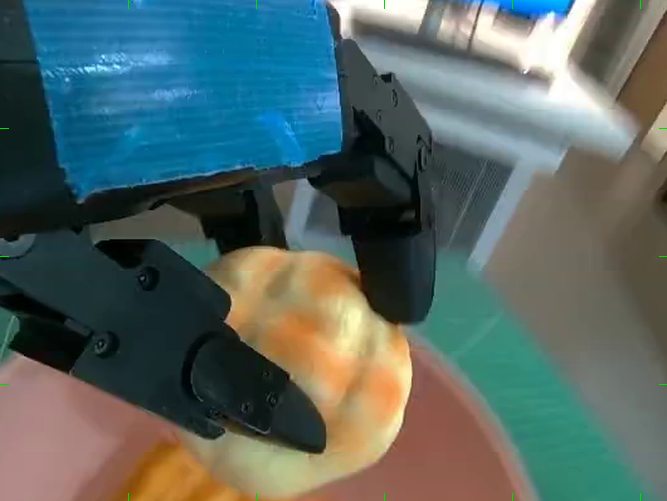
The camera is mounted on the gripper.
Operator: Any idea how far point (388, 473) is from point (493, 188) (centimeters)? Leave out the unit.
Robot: 107.9
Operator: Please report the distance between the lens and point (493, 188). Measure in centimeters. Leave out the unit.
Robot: 120.7
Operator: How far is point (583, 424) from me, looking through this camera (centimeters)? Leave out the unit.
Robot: 35.9
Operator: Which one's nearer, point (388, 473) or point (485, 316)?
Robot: point (388, 473)
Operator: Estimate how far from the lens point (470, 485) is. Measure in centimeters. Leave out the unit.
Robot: 20.6
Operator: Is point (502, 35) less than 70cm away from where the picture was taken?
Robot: no
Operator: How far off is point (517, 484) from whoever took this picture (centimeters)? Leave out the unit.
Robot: 19.5
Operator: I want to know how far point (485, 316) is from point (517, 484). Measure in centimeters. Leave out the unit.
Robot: 25.6
